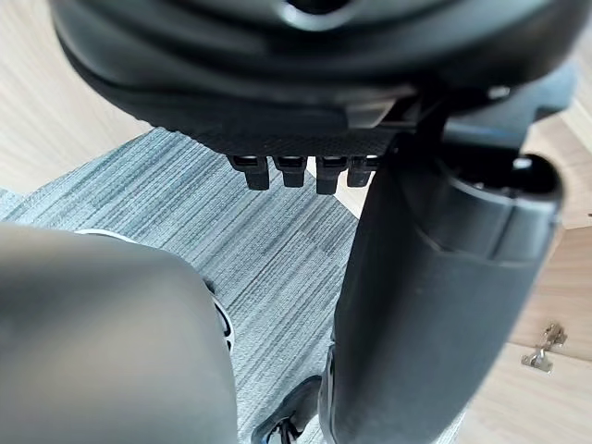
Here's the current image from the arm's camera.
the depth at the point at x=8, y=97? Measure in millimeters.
Depth: 307 mm.

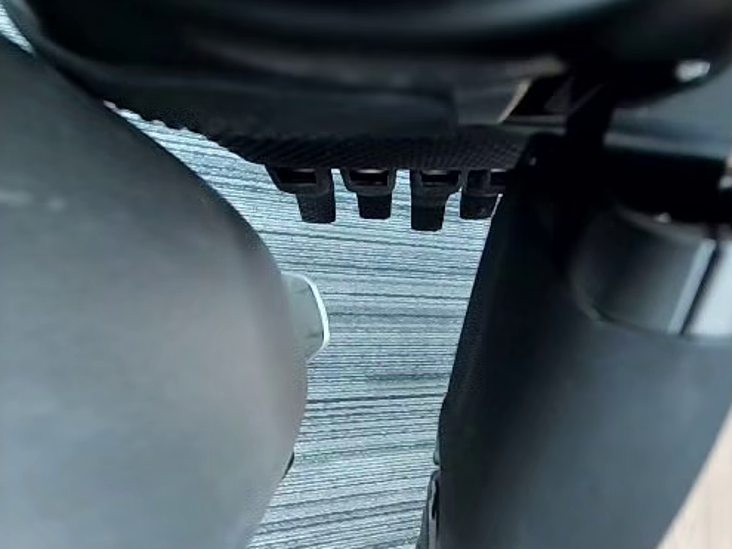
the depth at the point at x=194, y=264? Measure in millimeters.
Depth: 74 mm.

